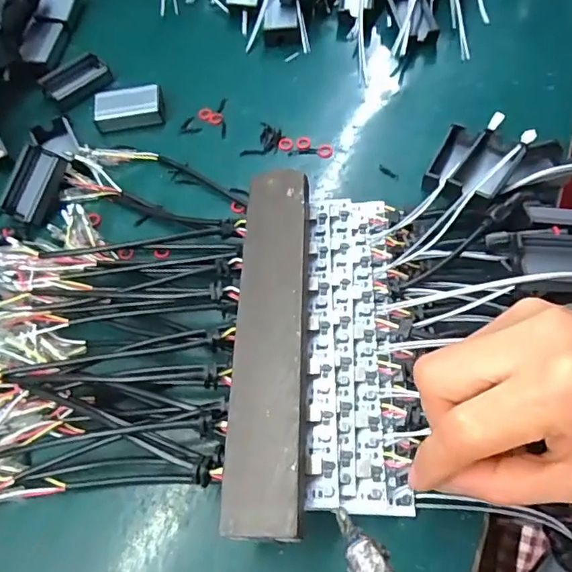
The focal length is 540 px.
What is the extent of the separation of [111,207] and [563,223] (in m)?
0.288

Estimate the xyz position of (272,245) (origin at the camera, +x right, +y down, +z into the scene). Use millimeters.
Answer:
(-8, -22, 295)

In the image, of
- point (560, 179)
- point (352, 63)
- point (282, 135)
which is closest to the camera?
point (560, 179)

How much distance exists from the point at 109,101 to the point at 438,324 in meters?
0.290

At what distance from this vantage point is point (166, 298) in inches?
12.53

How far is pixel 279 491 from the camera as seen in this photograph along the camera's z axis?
23.0 cm

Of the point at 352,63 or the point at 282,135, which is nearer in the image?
the point at 282,135

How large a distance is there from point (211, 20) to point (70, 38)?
119 millimetres

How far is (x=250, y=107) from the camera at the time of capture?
0.415 m

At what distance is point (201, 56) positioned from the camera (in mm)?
443

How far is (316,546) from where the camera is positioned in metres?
0.266

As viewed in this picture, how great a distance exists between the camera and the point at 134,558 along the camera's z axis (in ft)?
0.868

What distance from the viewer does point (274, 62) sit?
43.5 centimetres

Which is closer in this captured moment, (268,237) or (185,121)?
(268,237)

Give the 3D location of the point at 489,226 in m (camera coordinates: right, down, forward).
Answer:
(0.116, -0.034, 0.306)

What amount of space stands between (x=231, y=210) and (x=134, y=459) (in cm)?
17.0

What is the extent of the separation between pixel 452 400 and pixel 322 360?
7.8cm

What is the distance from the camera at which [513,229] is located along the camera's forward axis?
0.304 meters

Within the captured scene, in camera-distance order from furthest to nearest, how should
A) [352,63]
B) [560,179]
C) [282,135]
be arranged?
[352,63]
[282,135]
[560,179]

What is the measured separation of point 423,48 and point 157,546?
395 millimetres

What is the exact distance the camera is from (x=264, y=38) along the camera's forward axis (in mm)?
439

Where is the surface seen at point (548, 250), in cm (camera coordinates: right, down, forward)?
(14.5, -2.0, 29.7)
